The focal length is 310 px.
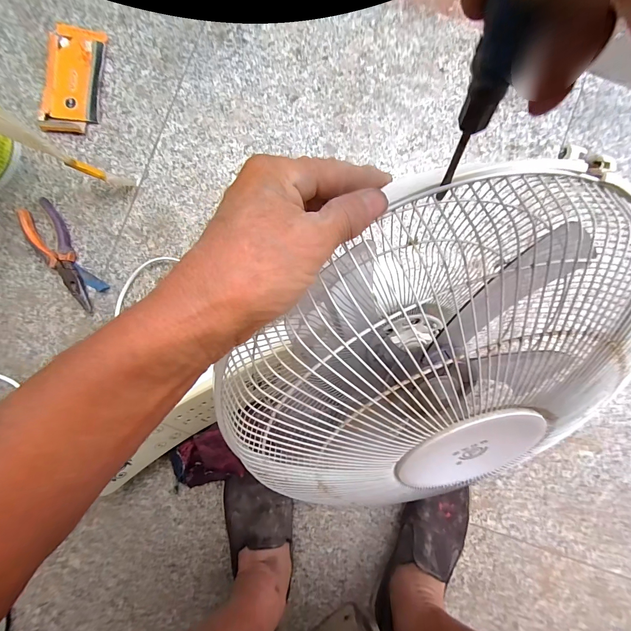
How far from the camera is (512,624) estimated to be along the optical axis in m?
0.475

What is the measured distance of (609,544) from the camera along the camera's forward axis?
0.491 m

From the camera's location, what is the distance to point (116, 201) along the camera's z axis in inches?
18.92

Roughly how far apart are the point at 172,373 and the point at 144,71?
1.879ft

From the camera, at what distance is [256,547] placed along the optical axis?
1.293ft

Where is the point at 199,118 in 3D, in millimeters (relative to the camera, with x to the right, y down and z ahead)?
(-183, -310, 486)

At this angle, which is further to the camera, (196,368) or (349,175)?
(349,175)

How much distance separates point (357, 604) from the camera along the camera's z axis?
1.541ft

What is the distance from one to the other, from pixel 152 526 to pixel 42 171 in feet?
1.851

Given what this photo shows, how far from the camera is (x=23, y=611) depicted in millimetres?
446

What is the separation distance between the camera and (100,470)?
0.463 ft

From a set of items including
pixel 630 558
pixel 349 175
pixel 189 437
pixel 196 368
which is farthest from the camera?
pixel 630 558

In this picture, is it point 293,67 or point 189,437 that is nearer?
point 189,437

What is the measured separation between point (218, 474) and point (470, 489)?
0.390 metres

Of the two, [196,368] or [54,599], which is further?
[54,599]

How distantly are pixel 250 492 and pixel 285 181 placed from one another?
43.0 cm

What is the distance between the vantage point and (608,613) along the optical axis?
1.593 ft

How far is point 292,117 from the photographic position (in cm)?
49.2

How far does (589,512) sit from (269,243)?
0.677 metres

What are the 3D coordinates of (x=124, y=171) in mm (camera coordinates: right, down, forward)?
(-297, -224, 481)

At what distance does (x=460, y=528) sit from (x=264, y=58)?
775 millimetres

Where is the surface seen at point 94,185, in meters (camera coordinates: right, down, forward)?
(-0.342, -0.201, 0.477)

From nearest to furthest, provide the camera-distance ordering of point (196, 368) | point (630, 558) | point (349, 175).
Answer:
point (196, 368) → point (349, 175) → point (630, 558)
